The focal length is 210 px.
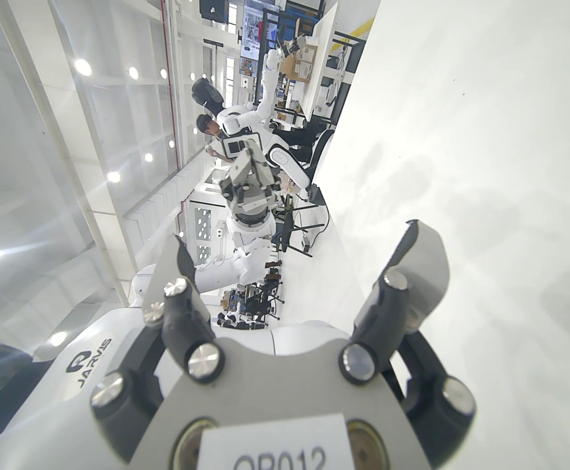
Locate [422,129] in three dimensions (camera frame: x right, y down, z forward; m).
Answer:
(0.170, -0.119, 0.253)

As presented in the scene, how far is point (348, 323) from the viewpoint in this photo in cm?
166.4

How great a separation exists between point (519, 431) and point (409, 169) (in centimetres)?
24.8

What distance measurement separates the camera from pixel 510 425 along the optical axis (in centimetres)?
13.1

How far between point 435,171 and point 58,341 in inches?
227.54

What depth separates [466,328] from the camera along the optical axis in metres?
0.168

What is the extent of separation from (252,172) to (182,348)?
23.3cm

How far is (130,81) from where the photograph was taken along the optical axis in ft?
12.814

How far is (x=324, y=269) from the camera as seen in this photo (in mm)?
2344

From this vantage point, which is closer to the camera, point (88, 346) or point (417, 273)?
point (417, 273)

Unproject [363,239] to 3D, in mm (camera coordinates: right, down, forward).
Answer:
(131, 26, 346)

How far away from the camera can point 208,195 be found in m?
5.673

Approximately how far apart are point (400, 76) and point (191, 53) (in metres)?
6.821

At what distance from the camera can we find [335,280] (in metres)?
2.020

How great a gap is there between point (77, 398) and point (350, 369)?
468 millimetres

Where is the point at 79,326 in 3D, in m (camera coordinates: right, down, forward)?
(-4.068, 2.021, 3.834)

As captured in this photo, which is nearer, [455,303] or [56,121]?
[455,303]

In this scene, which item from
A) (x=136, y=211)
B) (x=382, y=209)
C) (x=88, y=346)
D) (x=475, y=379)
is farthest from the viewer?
(x=136, y=211)

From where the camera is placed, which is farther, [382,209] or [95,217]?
[95,217]

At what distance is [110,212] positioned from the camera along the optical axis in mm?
3812

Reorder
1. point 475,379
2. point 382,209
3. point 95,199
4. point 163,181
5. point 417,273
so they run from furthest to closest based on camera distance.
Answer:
point 163,181
point 95,199
point 382,209
point 475,379
point 417,273

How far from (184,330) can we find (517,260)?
8.46 inches

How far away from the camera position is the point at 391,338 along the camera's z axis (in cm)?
6.1
